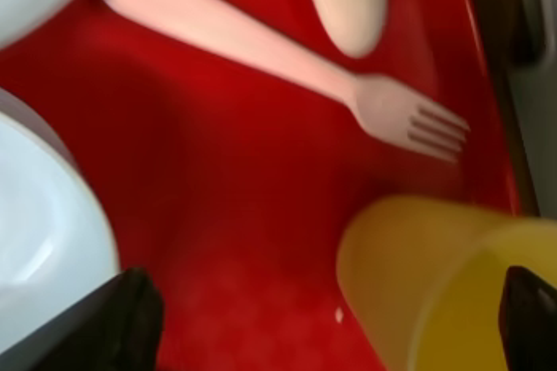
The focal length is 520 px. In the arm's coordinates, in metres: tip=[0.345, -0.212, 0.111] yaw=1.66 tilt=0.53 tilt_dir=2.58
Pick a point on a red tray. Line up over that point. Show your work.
Red tray: at (233, 166)
Where the gripper would land: (230, 183)
Offset right in the picture ≈ 0.002 m
Offset up in the picture ≈ 0.007 m
Picture right, in the arm's axes = (cos(yaw), sin(yaw)) = (cos(1.66), sin(1.66)) = (-0.089, 0.996)
Picture up, in the arm's axes = (-sin(yaw), cos(yaw)) = (-0.996, -0.089)
Move = offset right · picture right + offset up · picture up = 0.002 · (-0.089, 0.996) + 0.007 · (-0.996, -0.089) = (-0.007, 0.001) m
Goal = tip + move = (0.345, -0.212) + (-0.007, 0.001) = (0.338, -0.211) m
Distance to move = √((-0.007)² + 0.001²) = 0.007 m
Already lined up (within 0.02 m)? 0.007 < 0.02, so yes
